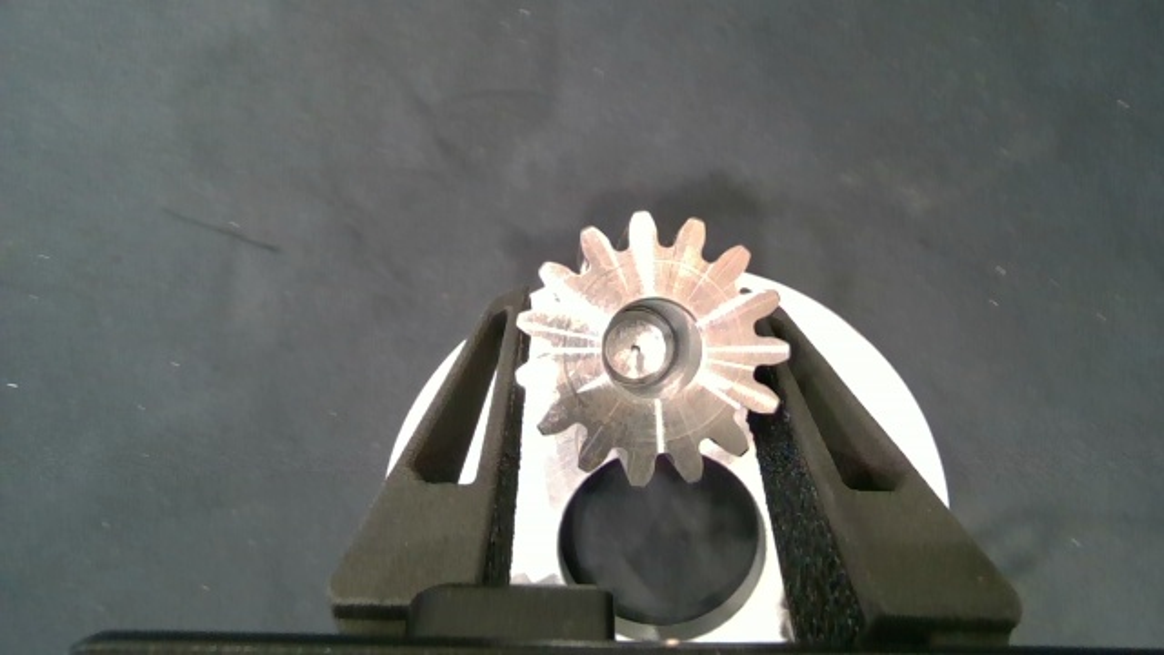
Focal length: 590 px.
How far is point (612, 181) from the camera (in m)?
0.140
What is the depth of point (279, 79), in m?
0.139
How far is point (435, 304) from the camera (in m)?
0.145
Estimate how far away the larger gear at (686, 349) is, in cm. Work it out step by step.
Real size ≈ 4.3 cm
Opposite edges: (531, 345), (789, 353)
Apparent size = sqrt((789 - 531)^2 + (353 - 345)^2) = 258 px
Depth = focal length * real size / apparent size = 590 * 4.3 / 258 = 9.8 cm
